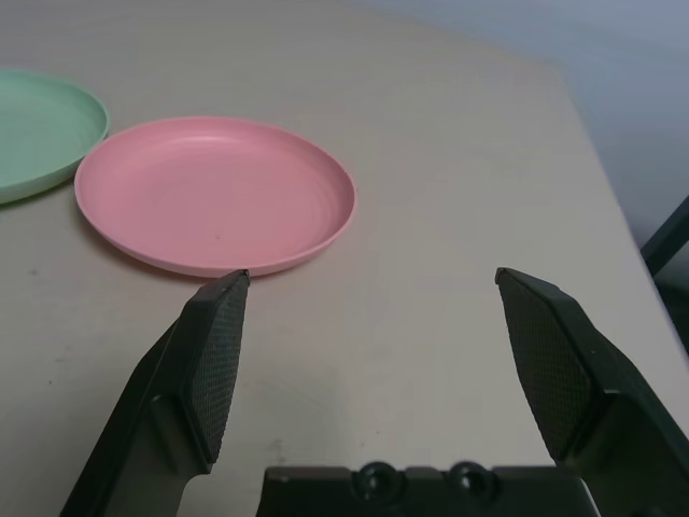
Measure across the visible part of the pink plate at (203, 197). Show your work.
Real size ~ 18.3 cm
Opposite edges: (75, 197), (356, 197)
Size in pixels = 356 - 75 = 281 px
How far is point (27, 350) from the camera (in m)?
0.206
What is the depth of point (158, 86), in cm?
42.7
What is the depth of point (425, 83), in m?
0.575
